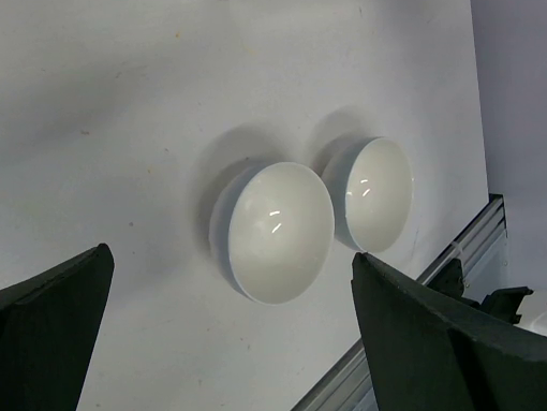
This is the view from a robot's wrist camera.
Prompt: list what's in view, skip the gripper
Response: two white bowls, white tabletop, metal rail

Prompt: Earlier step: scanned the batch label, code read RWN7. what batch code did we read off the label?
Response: The batch code was RWN7.

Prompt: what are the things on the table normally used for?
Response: holding food

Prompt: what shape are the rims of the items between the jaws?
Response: round

Prompt: Looking at this photo, would you say the spot at (126, 262) is nearer to the camera than the white bowls at (276, 231)? Answer yes or no.
Response: yes

